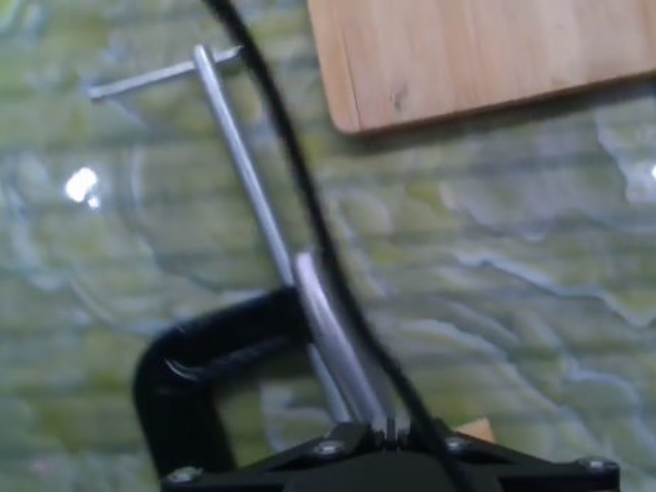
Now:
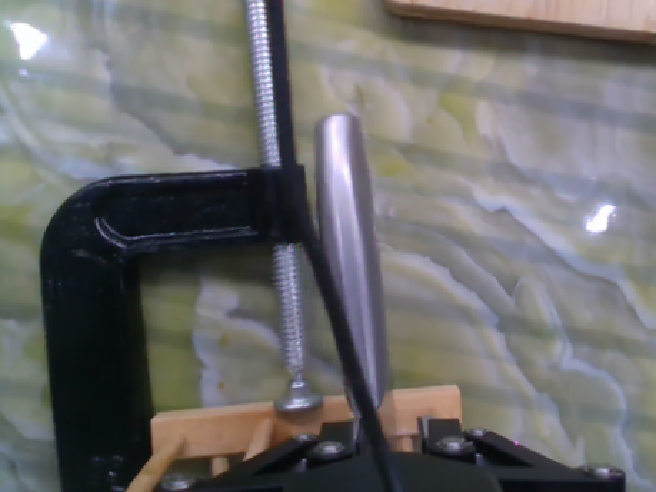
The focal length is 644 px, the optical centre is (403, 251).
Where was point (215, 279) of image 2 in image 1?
[270, 382]
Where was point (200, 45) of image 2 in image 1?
[212, 205]
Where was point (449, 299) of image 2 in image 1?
[461, 348]
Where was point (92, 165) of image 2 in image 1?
[155, 320]
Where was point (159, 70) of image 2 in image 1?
[187, 233]
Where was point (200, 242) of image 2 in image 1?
[250, 358]
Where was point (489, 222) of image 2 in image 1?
[476, 276]
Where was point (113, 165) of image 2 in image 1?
[171, 315]
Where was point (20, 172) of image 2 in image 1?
[105, 340]
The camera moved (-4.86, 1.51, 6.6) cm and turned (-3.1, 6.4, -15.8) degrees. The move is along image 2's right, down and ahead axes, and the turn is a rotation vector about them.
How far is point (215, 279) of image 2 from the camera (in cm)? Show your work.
Match in image 1: (270, 382)
Lens distortion: small
Corrected for the turn = (270, 382) rotated by (3.1, -6.4, 15.8) degrees = (168, 298)
Shift in x = 168 - 215 = -47 px
Pixels from centre = 168 - 403 = -235 px
Depth = (focal length * move right - pixels from centre * move ahead) / shift = (644 * (-4.86) - (-235) * 6.6) / (-47) = (-3129.84 - (-1551)) / (-47) = -1578.84 / (-47) = 33.6 cm
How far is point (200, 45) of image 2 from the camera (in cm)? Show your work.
Match in image 1: (212, 205)
Lens distortion: small
Corrected for the turn = (212, 205) rotated by (3.1, -6.4, 15.8) degrees = (156, 105)
Shift in y = 105 - 45 = 60 px
Pixels from centre = 105 - 251 = -146 px
Depth = (focal length * move down - pixels from centre * move ahead) / shift = (644 * 1.51 - (-146) * 6.6) / 60 = (972.44 - (-963.6)) / 60 = 1936.04 / 60 = 32.3 cm
